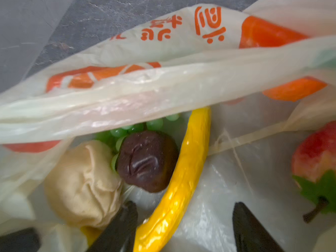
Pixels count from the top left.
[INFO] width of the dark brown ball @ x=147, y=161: 5 centimetres
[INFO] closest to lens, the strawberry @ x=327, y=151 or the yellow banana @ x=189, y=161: the strawberry
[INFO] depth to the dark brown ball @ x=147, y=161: 15 centimetres
